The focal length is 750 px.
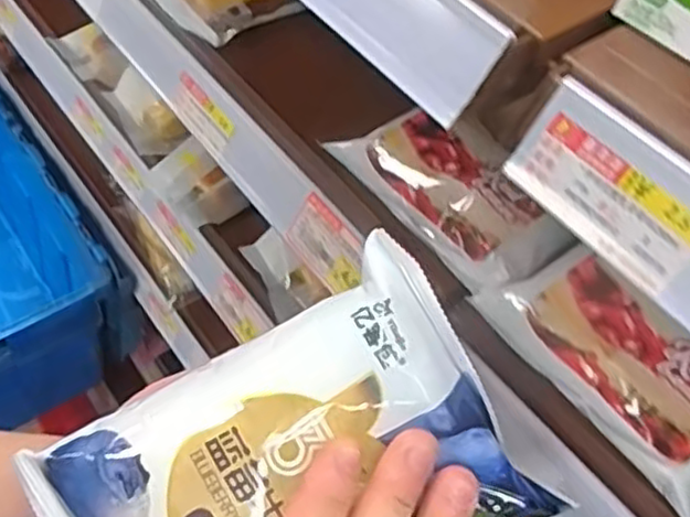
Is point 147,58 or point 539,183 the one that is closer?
point 539,183

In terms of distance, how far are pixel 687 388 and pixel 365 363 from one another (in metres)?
0.17

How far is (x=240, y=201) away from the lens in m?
0.66

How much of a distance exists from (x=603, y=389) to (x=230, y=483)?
18.1cm

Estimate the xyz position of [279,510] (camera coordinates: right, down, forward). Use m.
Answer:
(-0.025, 0.094, 0.283)

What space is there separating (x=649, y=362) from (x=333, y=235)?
17.9 centimetres

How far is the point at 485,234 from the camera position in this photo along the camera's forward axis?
39.8cm

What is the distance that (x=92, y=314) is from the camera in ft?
2.94

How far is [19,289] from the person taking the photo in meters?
1.17

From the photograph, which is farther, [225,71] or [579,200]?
[225,71]

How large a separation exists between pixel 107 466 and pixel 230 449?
0.05 metres

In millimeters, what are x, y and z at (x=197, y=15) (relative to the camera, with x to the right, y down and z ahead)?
(-101, -165, 499)

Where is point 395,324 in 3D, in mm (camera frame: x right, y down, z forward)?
(19, 25, 291)

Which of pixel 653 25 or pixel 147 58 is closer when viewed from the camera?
pixel 653 25

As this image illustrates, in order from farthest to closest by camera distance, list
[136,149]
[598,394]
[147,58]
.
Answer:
[136,149] > [147,58] > [598,394]

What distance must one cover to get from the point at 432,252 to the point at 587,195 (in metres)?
0.15

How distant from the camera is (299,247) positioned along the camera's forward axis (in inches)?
18.15

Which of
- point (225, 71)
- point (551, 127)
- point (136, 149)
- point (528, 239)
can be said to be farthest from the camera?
point (136, 149)

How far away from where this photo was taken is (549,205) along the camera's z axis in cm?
27.6

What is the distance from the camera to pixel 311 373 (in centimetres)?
28.9

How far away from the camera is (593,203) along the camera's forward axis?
0.865 ft

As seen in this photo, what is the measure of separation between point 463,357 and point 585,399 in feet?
0.28

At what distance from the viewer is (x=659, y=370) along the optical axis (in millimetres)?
364
